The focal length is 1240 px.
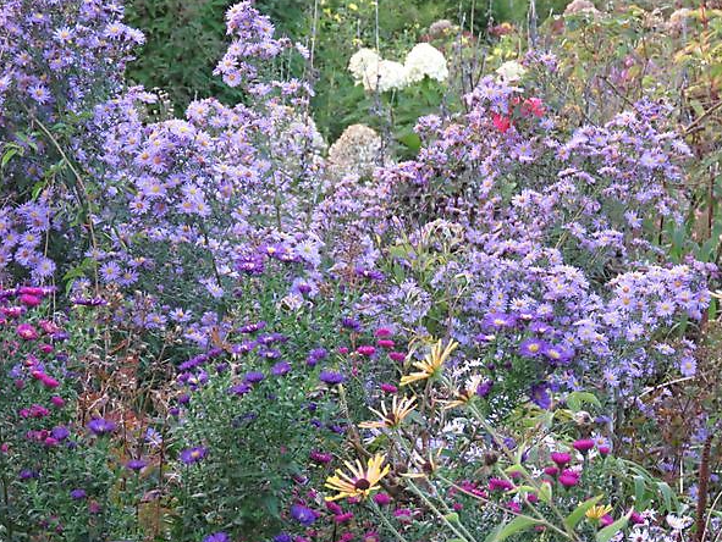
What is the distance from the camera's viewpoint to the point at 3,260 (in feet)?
11.3

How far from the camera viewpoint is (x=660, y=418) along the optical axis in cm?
339

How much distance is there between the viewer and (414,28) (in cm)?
1114

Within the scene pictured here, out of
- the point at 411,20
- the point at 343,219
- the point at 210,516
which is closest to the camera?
the point at 210,516

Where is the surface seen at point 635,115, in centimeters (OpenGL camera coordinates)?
(92, 52, -417)

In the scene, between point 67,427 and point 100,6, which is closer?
point 67,427

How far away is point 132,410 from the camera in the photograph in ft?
10.3

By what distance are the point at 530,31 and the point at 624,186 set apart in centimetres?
227

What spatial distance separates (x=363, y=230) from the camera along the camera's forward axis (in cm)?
406

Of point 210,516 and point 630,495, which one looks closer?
point 210,516

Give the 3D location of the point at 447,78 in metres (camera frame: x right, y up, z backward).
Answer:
(0.52, 1.14, -7.38)

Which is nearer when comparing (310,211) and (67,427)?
(67,427)

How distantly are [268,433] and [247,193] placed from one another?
160 centimetres

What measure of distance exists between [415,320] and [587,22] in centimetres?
259

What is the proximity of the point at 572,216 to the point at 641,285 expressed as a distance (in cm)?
58

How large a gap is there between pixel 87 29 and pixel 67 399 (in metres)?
1.52

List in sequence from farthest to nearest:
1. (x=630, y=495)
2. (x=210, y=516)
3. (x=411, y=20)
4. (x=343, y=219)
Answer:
(x=411, y=20), (x=343, y=219), (x=630, y=495), (x=210, y=516)

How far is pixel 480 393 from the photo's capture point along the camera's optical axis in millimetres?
2801

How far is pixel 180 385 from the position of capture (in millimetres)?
2783

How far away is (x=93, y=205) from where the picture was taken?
348 cm

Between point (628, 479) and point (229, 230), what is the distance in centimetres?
151

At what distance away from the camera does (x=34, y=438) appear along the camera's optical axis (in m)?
2.36

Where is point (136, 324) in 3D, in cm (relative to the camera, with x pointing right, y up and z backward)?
(-57, -13, -314)
